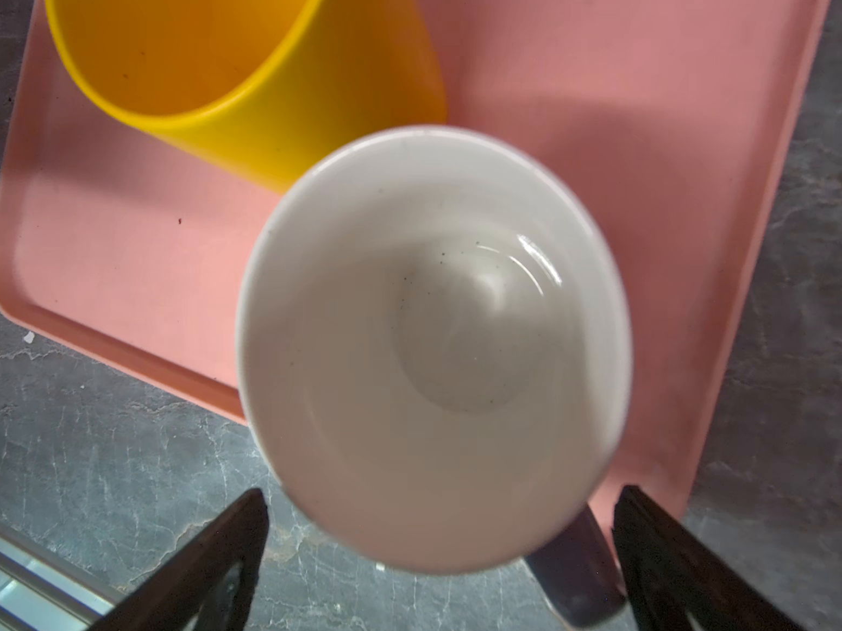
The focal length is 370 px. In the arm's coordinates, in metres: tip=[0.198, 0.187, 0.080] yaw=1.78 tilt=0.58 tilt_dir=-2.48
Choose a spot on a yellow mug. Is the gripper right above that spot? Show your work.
Yellow mug: pixel (255, 75)
Going straight down, the gripper lands at: (431, 511)
Error right in the picture ≈ -0.025 m
Error up in the picture ≈ 0.091 m
Picture right, in the arm's axes = (cos(yaw), sin(yaw)) = (cos(1.78), sin(1.78)) = (-0.208, 0.978)
Picture up, in the arm's axes = (-sin(yaw), cos(yaw)) = (-0.978, -0.208)
Move = error right * picture right + error up * picture up = -0.025 * (-0.208, 0.978) + 0.091 * (-0.978, -0.208) = (-0.084, -0.043) m
Goal = tip + move = (0.198, 0.187) + (-0.084, -0.043) = (0.114, 0.144) m
Distance to move = sqrt((-0.084)^2 + (-0.043)^2) = 0.094 m
Lined up (within 0.02 m)? 0.094 >= 0.02, so no
